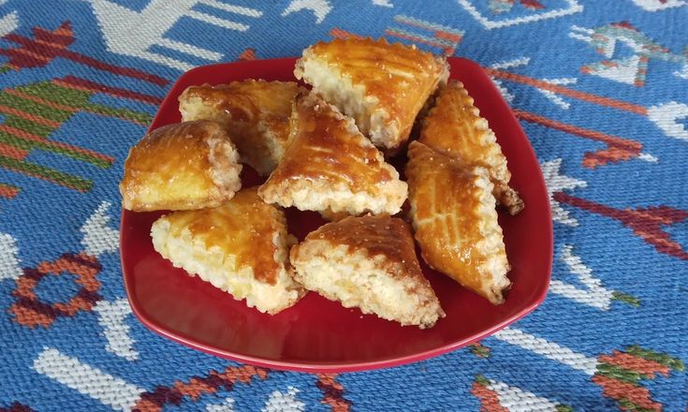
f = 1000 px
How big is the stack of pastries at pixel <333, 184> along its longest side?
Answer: 0.192 meters
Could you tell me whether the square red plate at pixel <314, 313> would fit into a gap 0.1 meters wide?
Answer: no
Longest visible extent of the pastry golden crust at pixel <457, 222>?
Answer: 0.087 meters
